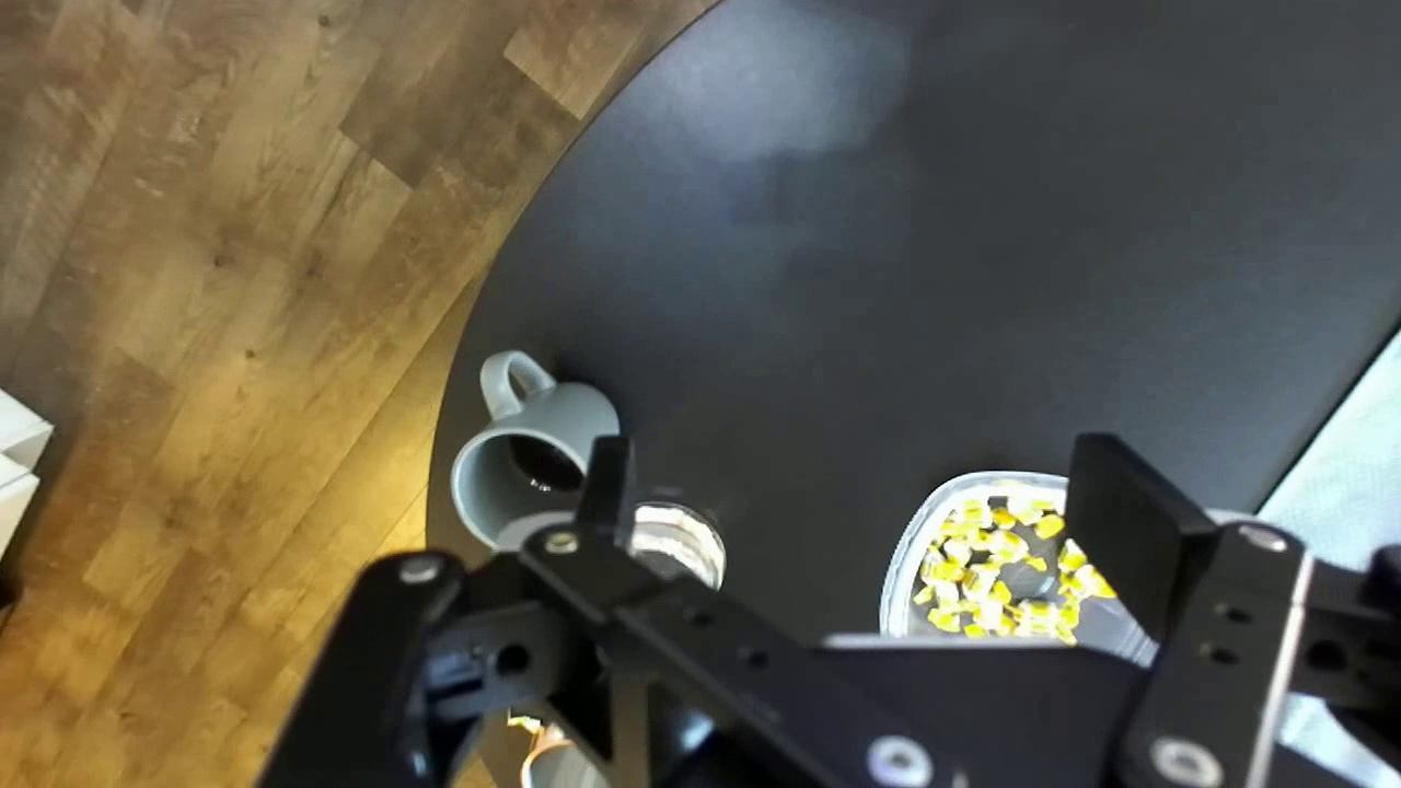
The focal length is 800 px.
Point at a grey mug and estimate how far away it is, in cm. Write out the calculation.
Pixel: (522, 461)
Edge pixels: (479, 539), (559, 382)
Apparent span = sqrt((559 - 479)^2 + (539 - 382)^2) = 176 px
True span: about 11.0 cm
Distance from the camera = focal length * true span / apparent span = 800 * 11.0 / 176 = 50.0 cm
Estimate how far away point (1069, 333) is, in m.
0.50
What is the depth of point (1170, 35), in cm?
43.0
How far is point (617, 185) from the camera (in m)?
0.50
